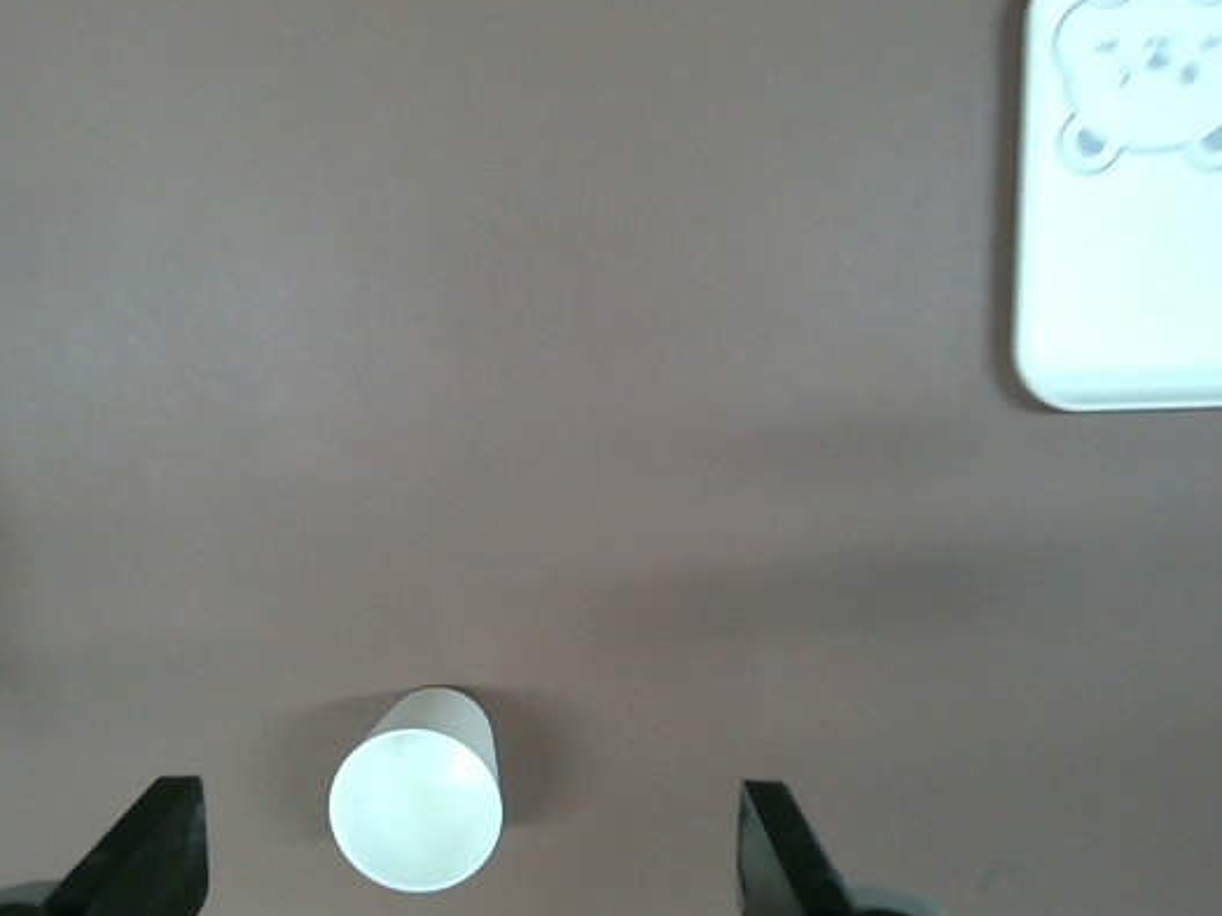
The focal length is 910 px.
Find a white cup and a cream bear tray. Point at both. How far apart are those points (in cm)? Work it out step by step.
White cup: at (414, 797), depth: about 40.3 cm
Cream bear tray: at (1141, 237), depth: about 44.6 cm
Difference across the image: about 44.2 cm
Depth difference = 44.6 - 40.3 = 4.3 cm
Straight-line distance = sqrt(difference across the image^2 + depth difference^2) = sqrt(44.2^2 + 4.3^2) = 44.4 cm
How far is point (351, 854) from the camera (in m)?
0.402
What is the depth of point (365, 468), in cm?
46.2
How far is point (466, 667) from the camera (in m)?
0.476
